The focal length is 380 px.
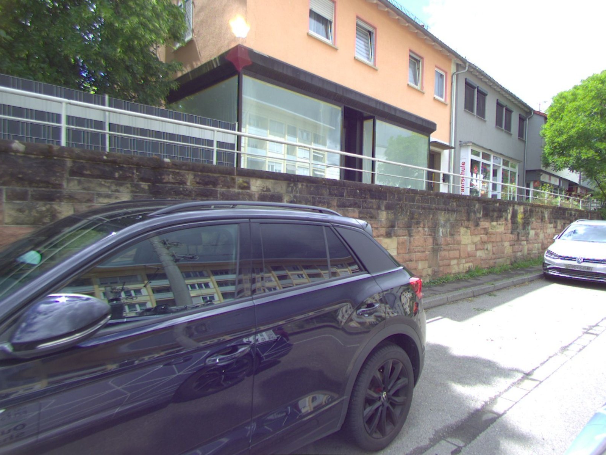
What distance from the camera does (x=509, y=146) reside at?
20.7 m

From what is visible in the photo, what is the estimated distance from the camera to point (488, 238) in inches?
371

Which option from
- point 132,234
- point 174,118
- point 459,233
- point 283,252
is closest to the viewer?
point 132,234

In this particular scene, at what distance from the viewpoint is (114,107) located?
388cm

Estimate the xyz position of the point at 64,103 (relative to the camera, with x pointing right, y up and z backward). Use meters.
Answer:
(-2.27, 1.14, -3.60)

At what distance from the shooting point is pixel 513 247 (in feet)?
34.6

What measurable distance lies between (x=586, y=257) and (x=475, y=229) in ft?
8.42

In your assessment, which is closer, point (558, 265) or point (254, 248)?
point (254, 248)

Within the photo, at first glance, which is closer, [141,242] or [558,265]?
[141,242]

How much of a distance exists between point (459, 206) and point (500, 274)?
2097 millimetres

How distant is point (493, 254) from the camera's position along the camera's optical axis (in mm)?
9631

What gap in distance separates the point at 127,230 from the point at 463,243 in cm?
829

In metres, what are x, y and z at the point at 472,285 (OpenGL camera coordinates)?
(3.38, -1.12, -7.47)

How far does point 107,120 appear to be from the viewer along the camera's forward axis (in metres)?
6.20

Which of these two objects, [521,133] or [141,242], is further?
[521,133]

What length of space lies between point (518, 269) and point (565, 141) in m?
10.4

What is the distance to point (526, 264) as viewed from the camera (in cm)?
1084

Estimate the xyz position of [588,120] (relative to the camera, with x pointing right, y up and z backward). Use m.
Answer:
(12.65, 4.54, -16.43)

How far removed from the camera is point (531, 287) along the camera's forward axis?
8232 millimetres

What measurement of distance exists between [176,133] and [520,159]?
20116 mm

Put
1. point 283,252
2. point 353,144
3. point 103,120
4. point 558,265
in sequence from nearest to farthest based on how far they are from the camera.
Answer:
point 283,252 → point 103,120 → point 558,265 → point 353,144

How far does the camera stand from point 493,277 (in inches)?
340

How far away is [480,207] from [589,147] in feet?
37.1
